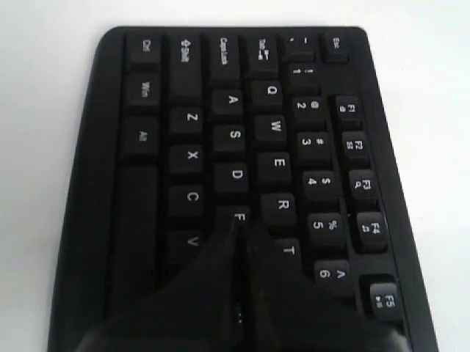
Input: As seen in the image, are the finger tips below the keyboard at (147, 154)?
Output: Yes
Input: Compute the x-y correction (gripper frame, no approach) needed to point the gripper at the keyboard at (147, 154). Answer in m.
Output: Left 0.038 m, then up 0.022 m
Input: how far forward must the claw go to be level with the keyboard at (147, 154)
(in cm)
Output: 4.5 cm
